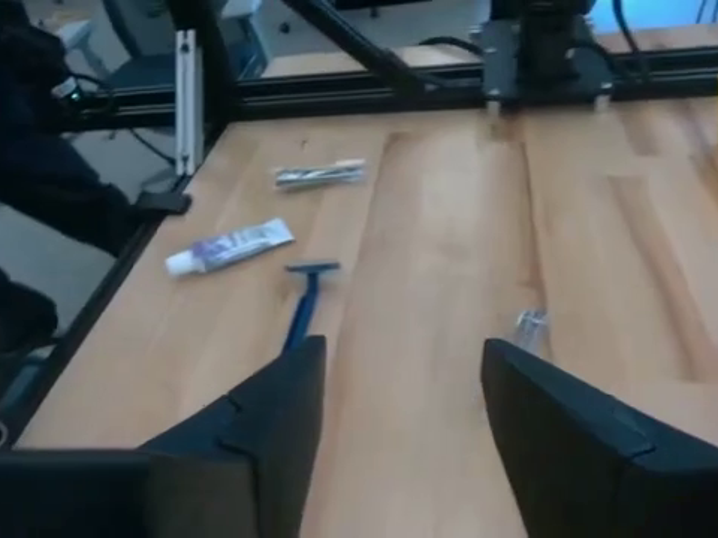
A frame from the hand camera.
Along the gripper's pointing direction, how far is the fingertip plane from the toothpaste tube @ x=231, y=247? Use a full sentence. The along-axis distance from the fingertips to the toothpaste tube @ x=231, y=247 works out to 27.7 cm.
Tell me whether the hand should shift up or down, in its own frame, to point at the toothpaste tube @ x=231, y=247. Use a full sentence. For pointing at the toothpaste tube @ x=231, y=247, the required vertical shift in the gripper frame is down.
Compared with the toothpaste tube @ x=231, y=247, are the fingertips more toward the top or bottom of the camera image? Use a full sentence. The fingertips are closer to the bottom edge than the toothpaste tube @ x=231, y=247.
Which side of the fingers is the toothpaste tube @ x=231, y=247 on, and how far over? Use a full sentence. The left/right displacement of the toothpaste tube @ x=231, y=247 relative to the tool tip is 12.2 cm left.
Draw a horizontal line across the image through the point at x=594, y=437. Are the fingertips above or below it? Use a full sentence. In the image, the fingertips are above the point at x=594, y=437.
